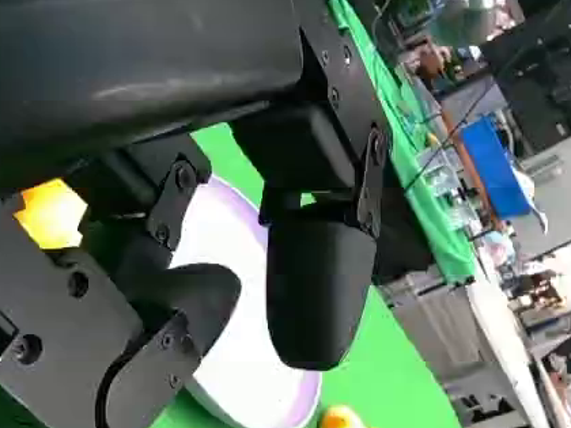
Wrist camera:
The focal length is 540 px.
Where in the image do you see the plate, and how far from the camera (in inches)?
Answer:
227,355, 14.5 inches
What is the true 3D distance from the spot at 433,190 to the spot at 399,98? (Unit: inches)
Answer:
Somewhere around 10.4 inches.
